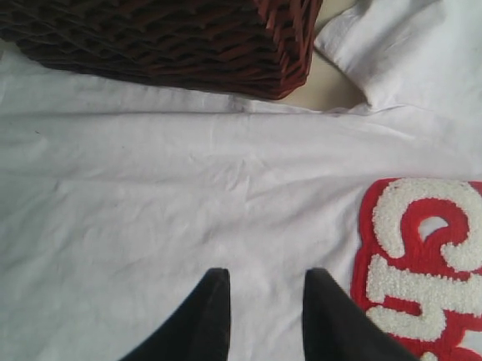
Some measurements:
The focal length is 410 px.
Input: My hand camera: how far up or down to the basket near (168, 37) from my aim, in centimeters? Reply in plain English.
Output: Seen from the wrist camera, the basket near (168, 37) sits off the gripper axis vertically, at 6.6 centimeters up.
Input: Please say whether the basket near (168, 37) lies to the right of the robot's hand.
Output: nope
Input: Looking at the image, how far left or right of the fingertips is the lettering near (429, 250), in centimeters? Reply in plain English.
Output: With respect to the gripper tips, the lateral displacement of the lettering near (429, 250) is 10.4 centimeters to the right.
Input: If the end effector travels 20 centimeters straight along where it's pointed, does it stop short of the basket near (168, 37)?
Output: nope
Input: I need the approach-axis distance from the fingertips to the lettering near (429, 250). I need it in centimeters. Reply in plain English.
Output: For the fingertips to be even with the lettering near (429, 250), the arm must advance 12.6 centimeters.
